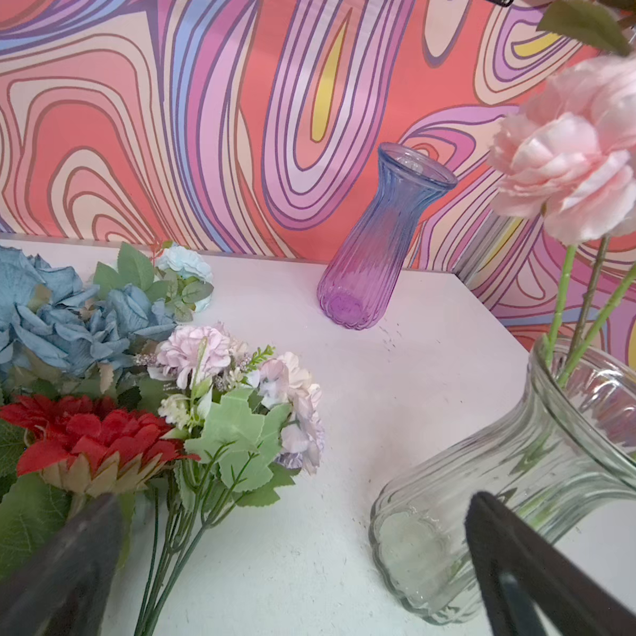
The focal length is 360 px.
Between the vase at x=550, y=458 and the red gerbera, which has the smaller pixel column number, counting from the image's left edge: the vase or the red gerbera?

the red gerbera

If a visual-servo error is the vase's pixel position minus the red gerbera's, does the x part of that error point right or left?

right

